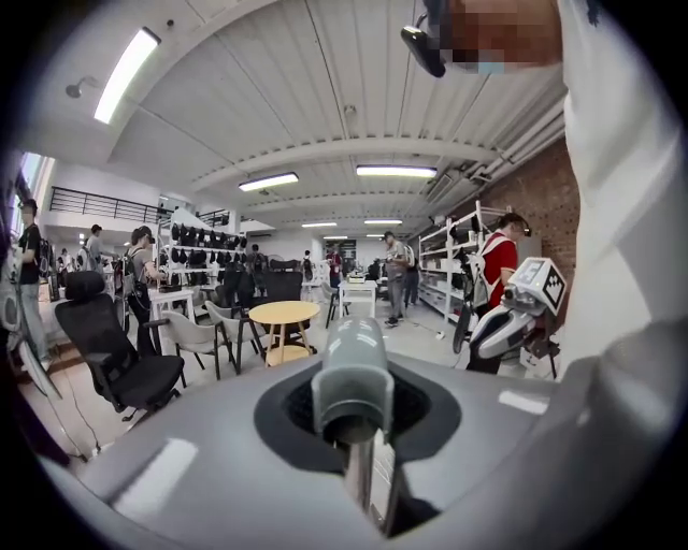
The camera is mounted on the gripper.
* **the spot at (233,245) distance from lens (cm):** 331.7
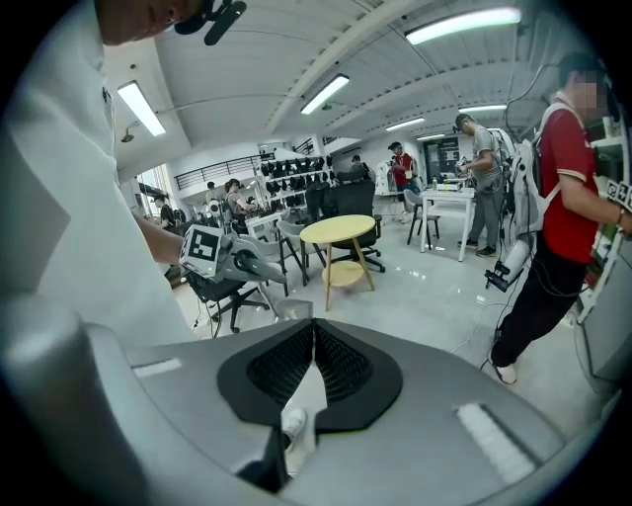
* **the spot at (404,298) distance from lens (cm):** 118.9
